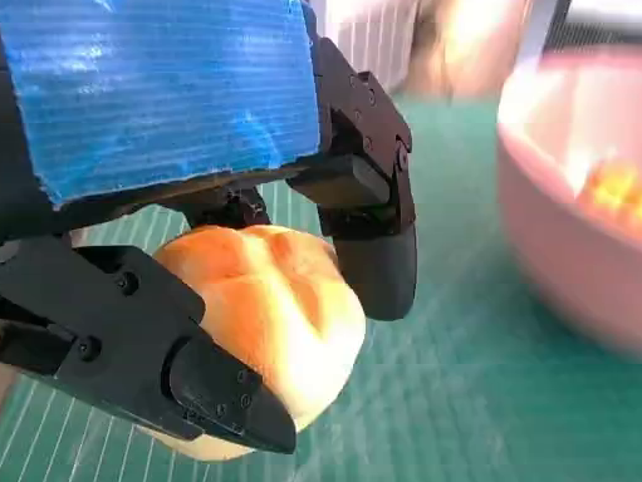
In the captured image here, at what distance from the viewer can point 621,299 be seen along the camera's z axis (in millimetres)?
192

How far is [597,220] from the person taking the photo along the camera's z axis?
17.6 cm

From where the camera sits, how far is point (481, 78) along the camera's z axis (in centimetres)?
202.0

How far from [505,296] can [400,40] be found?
177.6cm

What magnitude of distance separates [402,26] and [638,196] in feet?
5.865

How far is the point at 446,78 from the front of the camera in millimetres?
2009

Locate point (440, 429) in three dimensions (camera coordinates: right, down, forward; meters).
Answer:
(0.051, 0.081, 0.210)

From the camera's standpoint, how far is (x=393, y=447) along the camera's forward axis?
203mm

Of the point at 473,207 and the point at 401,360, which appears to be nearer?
the point at 401,360

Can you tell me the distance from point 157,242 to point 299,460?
0.516 ft

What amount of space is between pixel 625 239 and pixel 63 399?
0.763ft

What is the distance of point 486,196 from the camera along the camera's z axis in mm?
344

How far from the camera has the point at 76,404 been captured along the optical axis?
0.210 meters

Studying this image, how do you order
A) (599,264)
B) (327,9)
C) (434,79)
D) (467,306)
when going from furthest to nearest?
1. (434,79)
2. (327,9)
3. (467,306)
4. (599,264)

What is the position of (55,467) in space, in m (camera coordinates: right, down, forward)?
(-0.104, 0.089, 0.190)

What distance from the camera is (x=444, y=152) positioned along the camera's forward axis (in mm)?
387

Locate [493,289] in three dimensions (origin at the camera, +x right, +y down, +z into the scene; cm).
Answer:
(9.6, 2.7, 27.5)

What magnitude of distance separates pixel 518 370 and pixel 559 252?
66 mm

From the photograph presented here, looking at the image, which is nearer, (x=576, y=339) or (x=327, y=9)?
(x=576, y=339)

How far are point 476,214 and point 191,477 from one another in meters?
0.235

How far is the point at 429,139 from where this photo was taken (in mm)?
402

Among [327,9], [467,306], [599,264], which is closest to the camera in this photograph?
[599,264]

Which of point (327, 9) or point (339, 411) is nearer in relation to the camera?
point (339, 411)
